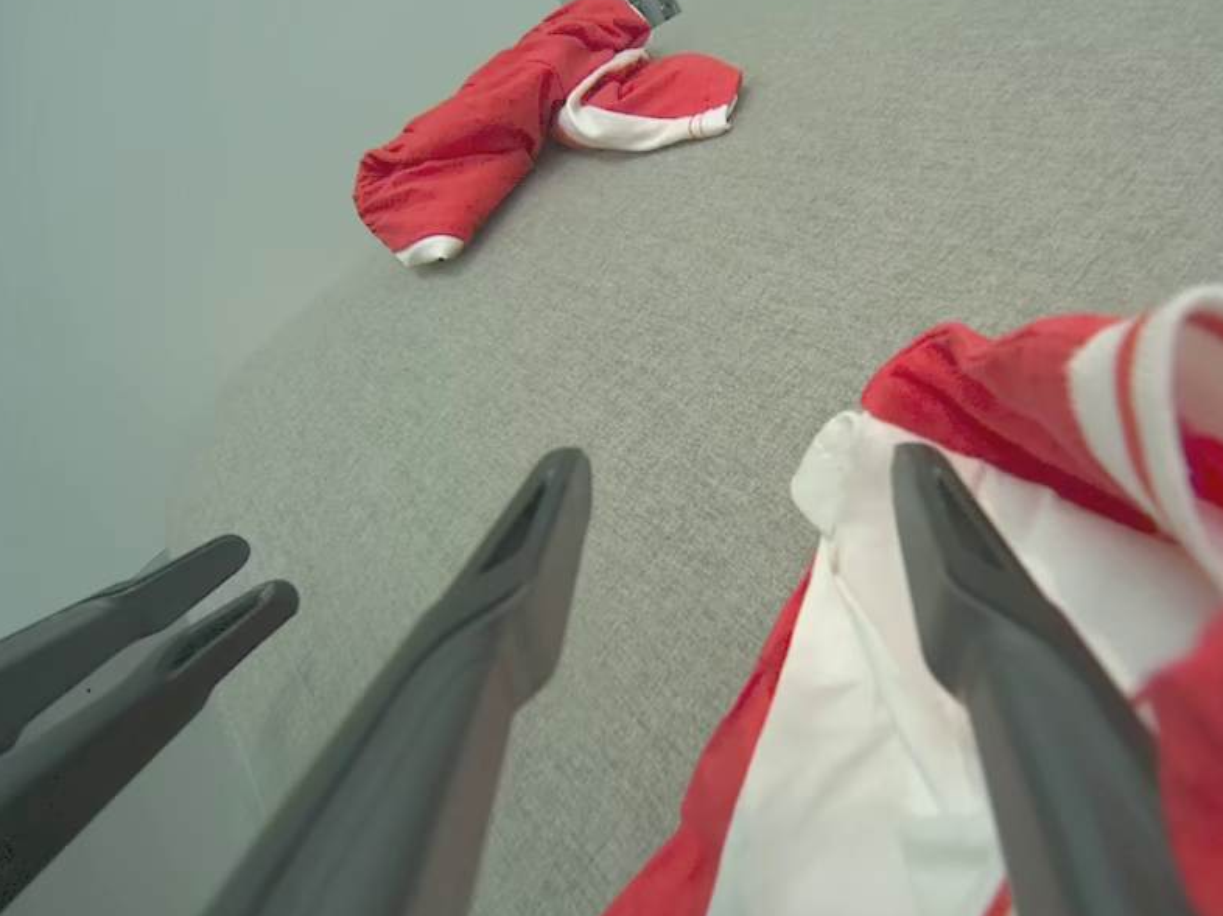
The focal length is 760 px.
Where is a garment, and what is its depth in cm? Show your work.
Pixel: (578, 81)
Endpoints: (355, 201), (674, 54)
Size in pixels = √((674 - 355)² + (201 - 54)²) = 351 px
True size ≈ 17.0 cm
Depth = focal length × true size / size in pixels = 760 × 17.0 / 351 = 36.8 cm
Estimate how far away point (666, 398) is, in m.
0.220
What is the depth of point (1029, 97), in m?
0.240
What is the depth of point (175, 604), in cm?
21.7
